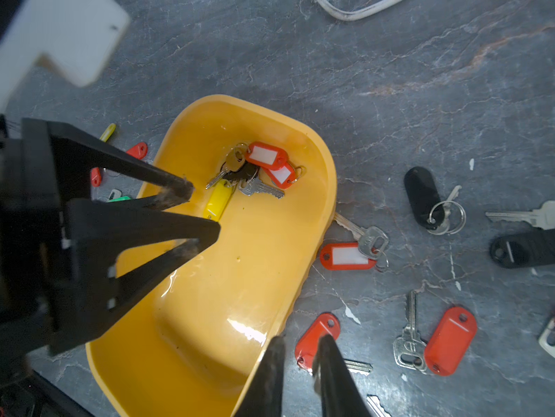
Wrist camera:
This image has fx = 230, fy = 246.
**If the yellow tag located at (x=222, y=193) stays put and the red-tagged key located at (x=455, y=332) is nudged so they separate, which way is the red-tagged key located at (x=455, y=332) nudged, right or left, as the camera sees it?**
right

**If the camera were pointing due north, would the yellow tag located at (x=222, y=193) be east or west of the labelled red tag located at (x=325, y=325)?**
west

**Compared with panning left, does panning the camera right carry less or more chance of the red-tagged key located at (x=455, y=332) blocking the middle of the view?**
more

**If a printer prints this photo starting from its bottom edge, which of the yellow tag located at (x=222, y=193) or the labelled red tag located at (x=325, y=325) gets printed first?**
the labelled red tag

